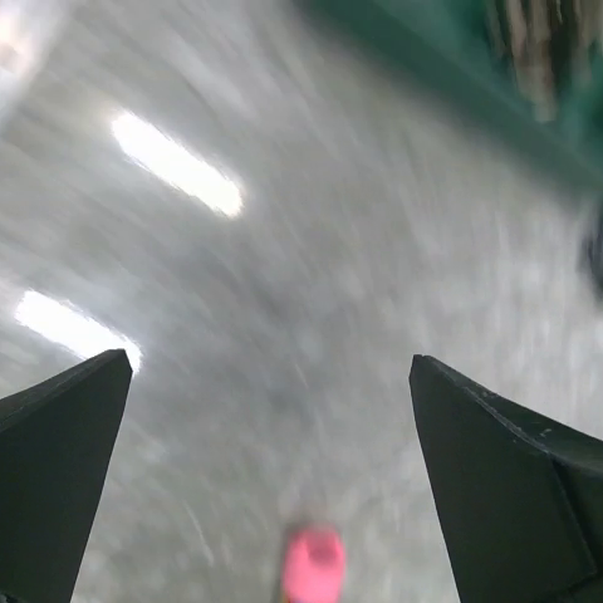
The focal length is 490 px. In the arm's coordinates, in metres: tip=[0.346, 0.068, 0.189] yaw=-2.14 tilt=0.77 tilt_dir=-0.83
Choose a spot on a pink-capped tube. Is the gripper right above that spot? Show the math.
Pink-capped tube: at (313, 565)
Where the gripper would land: (216, 291)
Offset right in the picture ≈ 0.060 m
Offset up in the picture ≈ -0.184 m
Picture right, in the arm's axes = (cos(yaw), sin(yaw)) = (cos(-2.14), sin(-2.14)) = (-0.539, -0.842)
Picture up, in the arm's axes = (-sin(yaw), cos(yaw)) = (0.842, -0.539)
Move = offset right × picture right + offset up × picture up = 0.060 × (-0.539, -0.842) + (-0.184) × (0.842, -0.539) = (-0.187, 0.049) m
Goal = tip + move = (0.346, 0.068) + (-0.187, 0.049) = (0.159, 0.117) m
Distance to move = √((-0.187)² + 0.049²) = 0.193 m
Lined up (within 0.02 m)? 0.193 ≥ 0.02, so no
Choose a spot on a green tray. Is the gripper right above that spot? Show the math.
Green tray: at (454, 77)
Where the gripper would land: (216, 291)
Offset right in the picture ≈ 0.129 m
Offset up in the picture ≈ 0.128 m
Picture right, in the arm's axes = (cos(yaw), sin(yaw)) = (cos(-2.14), sin(-2.14)) = (-0.539, -0.842)
Picture up, in the arm's axes = (-sin(yaw), cos(yaw)) = (0.842, -0.539)
Move = offset right × picture right + offset up × picture up = 0.129 × (-0.539, -0.842) + 0.128 × (0.842, -0.539) = (0.038, -0.178) m
Goal = tip + move = (0.346, 0.068) + (0.038, -0.178) = (0.384, -0.110) m
Distance to move = √(0.038² + (-0.178)²) = 0.182 m
Lined up (within 0.02 m)? 0.182 ≥ 0.02, so no
